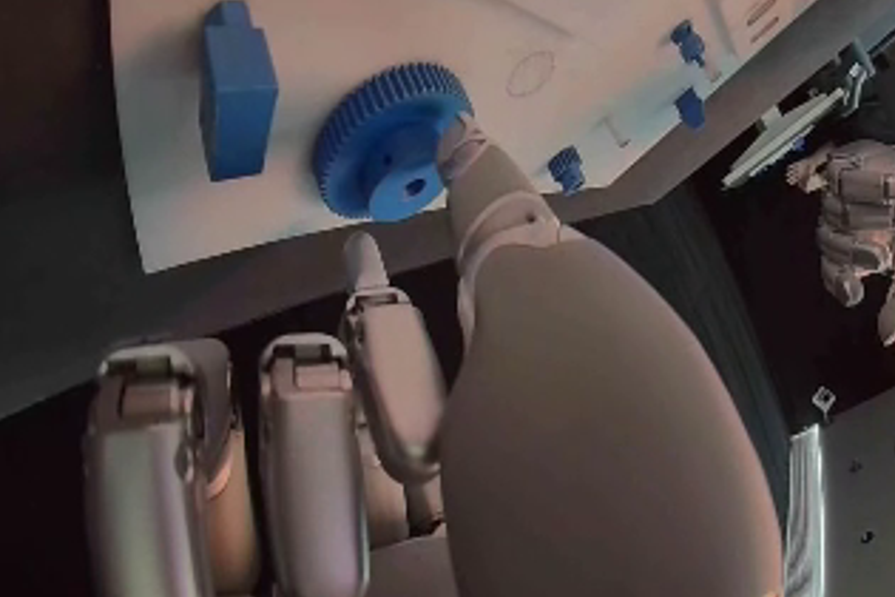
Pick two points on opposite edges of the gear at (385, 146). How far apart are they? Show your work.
Actual size ≈ 5.0 cm
Edge pixels: (359, 217), (416, 63)
Size in pixels = √((416 - 359)² + (217 - 63)²) = 164 px
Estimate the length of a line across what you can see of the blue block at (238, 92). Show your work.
Actual size ≈ 3.1 cm
Edge pixels: (238, 1), (238, 177)
Size in pixels = 177 - 1 = 176 px
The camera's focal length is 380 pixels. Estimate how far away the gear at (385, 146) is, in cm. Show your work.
Distance from the camera = focal length × actual size / size in pixels = 380 × 5.0 / 164 = 11.6 cm
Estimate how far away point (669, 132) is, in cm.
32.1
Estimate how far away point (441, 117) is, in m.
0.12
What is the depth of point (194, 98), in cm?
7.5
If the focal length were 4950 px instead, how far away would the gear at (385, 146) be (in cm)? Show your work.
Distance from the camera = focal length × actual size / size in pixels = 4950 × 5.0 / 164 = 150.9 cm
